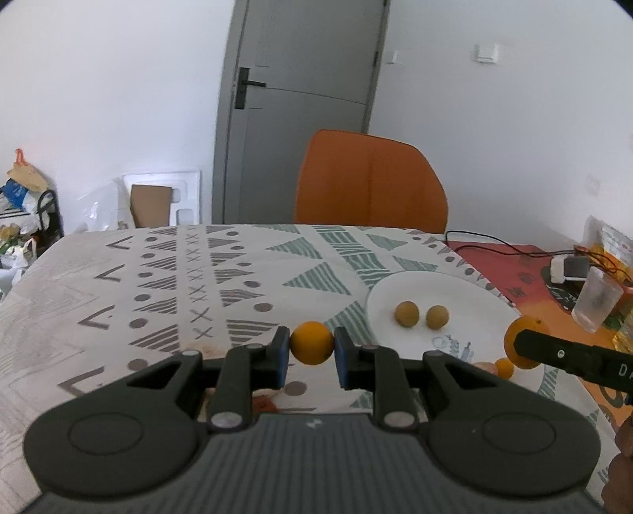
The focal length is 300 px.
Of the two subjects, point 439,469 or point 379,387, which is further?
point 379,387

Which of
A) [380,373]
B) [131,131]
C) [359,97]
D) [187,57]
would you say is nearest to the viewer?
[380,373]

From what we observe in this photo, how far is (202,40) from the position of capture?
3.608 feet

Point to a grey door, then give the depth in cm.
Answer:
(301, 103), 145.1 cm

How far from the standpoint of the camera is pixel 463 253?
53.3 centimetres

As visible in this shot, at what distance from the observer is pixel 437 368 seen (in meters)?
0.09

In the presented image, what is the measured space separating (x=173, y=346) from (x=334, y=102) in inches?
64.31

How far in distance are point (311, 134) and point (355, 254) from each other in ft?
4.43

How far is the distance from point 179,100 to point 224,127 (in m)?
0.30

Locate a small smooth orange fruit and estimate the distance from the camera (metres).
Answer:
(311,342), 0.133 metres

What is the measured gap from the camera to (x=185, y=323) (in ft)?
0.82

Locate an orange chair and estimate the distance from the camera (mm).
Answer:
(370, 184), 792 mm

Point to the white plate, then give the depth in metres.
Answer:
(471, 295), 0.326 metres

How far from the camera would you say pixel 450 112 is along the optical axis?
102.4 cm

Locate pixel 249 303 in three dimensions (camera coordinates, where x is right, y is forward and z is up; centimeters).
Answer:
(-6.5, 29.0, -4.0)

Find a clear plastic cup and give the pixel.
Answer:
(596, 301)

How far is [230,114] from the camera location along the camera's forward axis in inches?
53.62

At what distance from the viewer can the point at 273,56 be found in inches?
49.74

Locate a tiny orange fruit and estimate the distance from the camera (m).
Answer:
[505,368], 0.230 m

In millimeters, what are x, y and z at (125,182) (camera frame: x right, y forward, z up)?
(-1029, 1325, 441)

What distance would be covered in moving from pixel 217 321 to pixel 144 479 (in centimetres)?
23.4

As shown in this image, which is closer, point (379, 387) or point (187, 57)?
point (379, 387)

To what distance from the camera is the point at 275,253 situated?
0.40 metres
